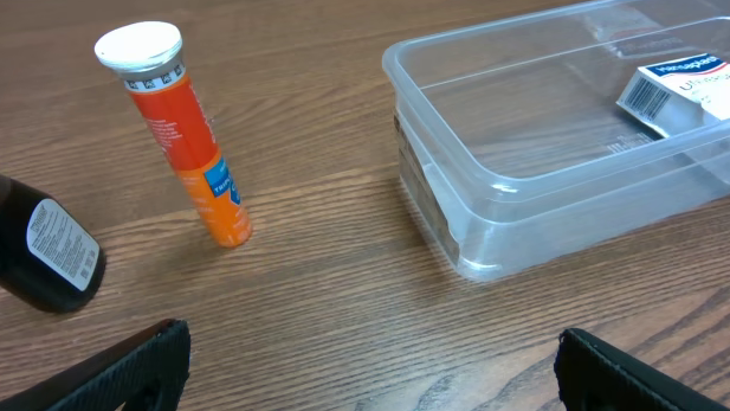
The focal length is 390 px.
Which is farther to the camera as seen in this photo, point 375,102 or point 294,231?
point 375,102

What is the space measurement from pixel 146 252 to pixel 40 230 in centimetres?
6.5

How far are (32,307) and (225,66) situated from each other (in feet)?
0.920

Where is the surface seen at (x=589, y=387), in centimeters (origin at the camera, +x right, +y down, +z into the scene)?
(4.8, 3.9, 8.0)

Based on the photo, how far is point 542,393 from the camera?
0.195 meters

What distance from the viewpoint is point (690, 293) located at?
225 millimetres

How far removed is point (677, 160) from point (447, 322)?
0.492 ft

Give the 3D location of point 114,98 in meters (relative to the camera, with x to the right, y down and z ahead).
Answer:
(-0.249, -0.106, 0.383)

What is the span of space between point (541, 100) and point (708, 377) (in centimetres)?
22.5

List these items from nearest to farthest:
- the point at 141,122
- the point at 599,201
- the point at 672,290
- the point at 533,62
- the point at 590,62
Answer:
the point at 599,201, the point at 672,290, the point at 533,62, the point at 590,62, the point at 141,122

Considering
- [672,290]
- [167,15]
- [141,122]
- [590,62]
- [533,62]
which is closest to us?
[672,290]

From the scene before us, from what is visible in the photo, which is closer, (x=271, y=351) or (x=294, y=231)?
(x=271, y=351)

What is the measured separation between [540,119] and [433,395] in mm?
253

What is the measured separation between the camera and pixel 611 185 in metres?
0.187

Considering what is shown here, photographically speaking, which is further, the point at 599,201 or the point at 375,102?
the point at 375,102

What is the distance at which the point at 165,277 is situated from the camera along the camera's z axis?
9.78 inches

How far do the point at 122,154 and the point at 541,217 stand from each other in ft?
1.079

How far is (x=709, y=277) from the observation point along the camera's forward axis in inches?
9.12

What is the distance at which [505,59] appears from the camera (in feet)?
0.859

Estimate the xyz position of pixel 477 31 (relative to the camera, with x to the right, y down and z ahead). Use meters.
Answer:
(0.070, -0.108, 0.236)

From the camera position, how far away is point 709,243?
0.247 m

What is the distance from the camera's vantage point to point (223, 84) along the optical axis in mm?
392

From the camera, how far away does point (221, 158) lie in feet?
0.709
